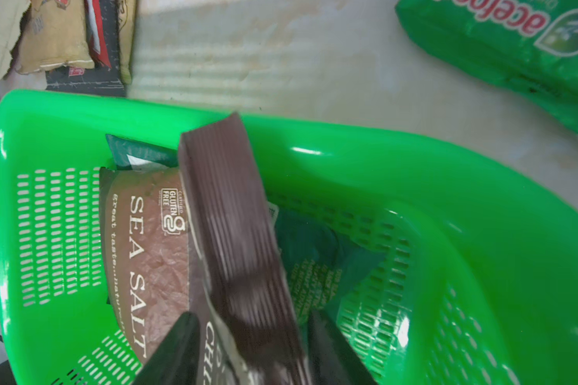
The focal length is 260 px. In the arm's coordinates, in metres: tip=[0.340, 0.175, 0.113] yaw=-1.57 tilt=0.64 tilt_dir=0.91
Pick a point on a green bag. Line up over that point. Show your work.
Green bag: pixel (532, 20)
Spot straight below the gripper: (255, 316)
Error right in the picture: about 0.085 m
Error up in the picture: about 0.105 m
Picture right, in the arm's axes = (cos(yaw), sin(yaw)) = (cos(-1.57), sin(-1.57)) = (0.001, -1.000)
Picture up, in the arm's axes = (-sin(yaw), cos(yaw)) = (1.000, 0.001)
Move = error right * picture right + error up * picture up = 0.085 * (0.001, -1.000) + 0.105 * (1.000, 0.001) = (0.105, -0.085) m
Target = tip + move = (0.340, 0.175) + (0.105, -0.085) = (0.445, 0.090) m
Length of the move = sqrt(0.105^2 + (-0.085)^2) = 0.135 m
Lined up before the move (within 0.02 m)? 0.135 >= 0.02, so no
